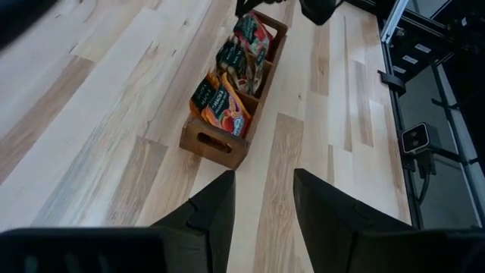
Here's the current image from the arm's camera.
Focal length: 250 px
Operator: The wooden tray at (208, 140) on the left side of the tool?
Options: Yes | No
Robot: Yes
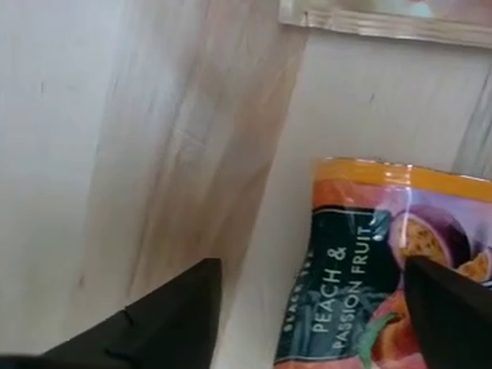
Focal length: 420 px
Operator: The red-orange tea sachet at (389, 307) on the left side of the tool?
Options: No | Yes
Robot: No
